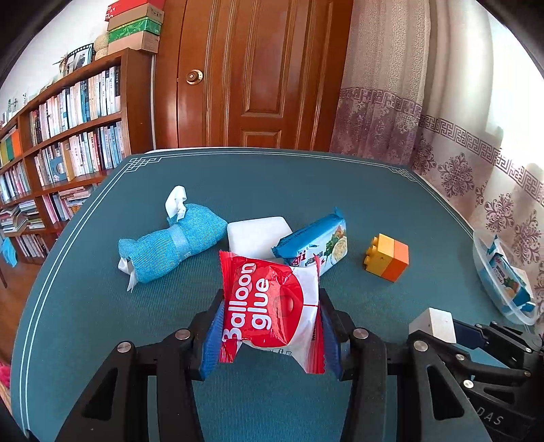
Any idea how far the surface at (303, 165) is from the surface at (258, 126)? Measure in centimetres. Answer in a sentence.
The surface at (303, 165) and the surface at (258, 126) are 58.0 cm apart.
what is distance of the surface at (303, 165) to the camera
Measure in centimetres. Answer in a sentence.
From where the picture was taken, the surface at (303, 165) is about 39.2 cm away.
Find the depth of the surface at (187, 111). Measure in centimetres. Answer in a sentence.
The range from the camera to the surface at (187, 111) is 73.0 cm.
